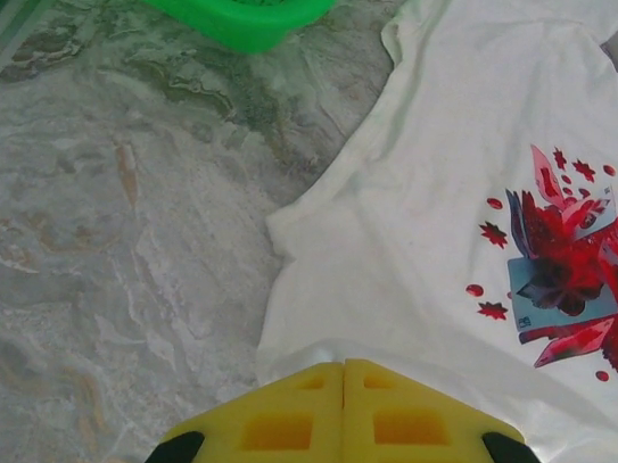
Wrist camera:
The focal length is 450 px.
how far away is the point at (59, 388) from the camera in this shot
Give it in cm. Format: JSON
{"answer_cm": 30.4}

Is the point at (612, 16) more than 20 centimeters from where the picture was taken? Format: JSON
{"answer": true}

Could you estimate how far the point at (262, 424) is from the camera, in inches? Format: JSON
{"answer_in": 2.9}

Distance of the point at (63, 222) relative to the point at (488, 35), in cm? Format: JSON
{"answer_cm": 40.4}

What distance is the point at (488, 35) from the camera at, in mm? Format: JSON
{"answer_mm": 417}

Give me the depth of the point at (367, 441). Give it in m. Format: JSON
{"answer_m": 0.063}

